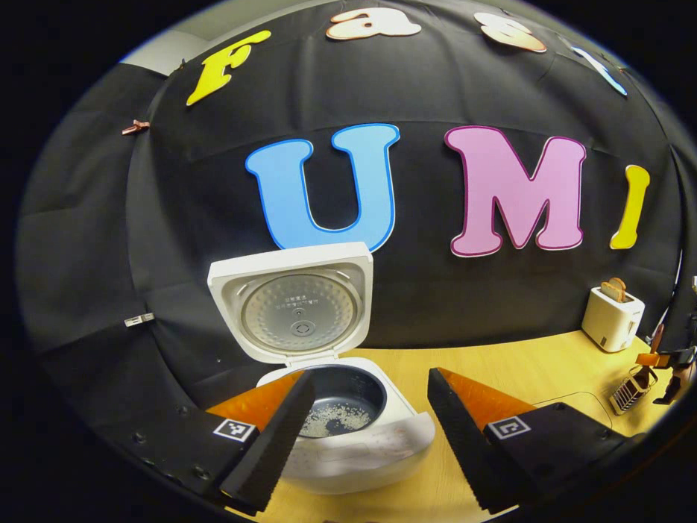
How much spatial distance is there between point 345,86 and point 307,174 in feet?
0.780

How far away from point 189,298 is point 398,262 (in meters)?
0.634

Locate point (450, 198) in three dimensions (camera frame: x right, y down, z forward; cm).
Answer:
(19.5, -13.9, 41.6)

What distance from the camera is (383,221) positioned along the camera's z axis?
462 millimetres

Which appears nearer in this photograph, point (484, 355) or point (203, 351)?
point (484, 355)

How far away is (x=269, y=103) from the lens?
41.3 centimetres

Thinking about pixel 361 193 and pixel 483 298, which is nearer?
pixel 361 193

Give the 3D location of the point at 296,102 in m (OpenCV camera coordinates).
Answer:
(-0.122, -0.391, 0.403)

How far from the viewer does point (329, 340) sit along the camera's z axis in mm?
432

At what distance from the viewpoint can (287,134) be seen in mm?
432

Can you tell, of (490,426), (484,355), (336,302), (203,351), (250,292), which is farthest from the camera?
(203,351)

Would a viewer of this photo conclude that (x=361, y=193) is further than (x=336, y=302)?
Yes

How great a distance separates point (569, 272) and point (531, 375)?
0.313m

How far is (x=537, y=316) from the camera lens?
48.9 cm

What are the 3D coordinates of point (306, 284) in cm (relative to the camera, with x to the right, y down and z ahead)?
(-6.4, 3.9, 35.0)

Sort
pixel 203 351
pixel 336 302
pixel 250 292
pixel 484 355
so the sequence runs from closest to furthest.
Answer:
pixel 250 292 < pixel 336 302 < pixel 484 355 < pixel 203 351

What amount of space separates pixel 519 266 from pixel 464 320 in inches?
8.07

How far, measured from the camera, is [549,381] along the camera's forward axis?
34.9cm

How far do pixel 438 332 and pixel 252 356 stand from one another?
44.9 cm

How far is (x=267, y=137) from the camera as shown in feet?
1.452

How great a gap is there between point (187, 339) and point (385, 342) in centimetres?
63.0

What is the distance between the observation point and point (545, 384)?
348 mm

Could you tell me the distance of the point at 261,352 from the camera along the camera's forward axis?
1.259 ft
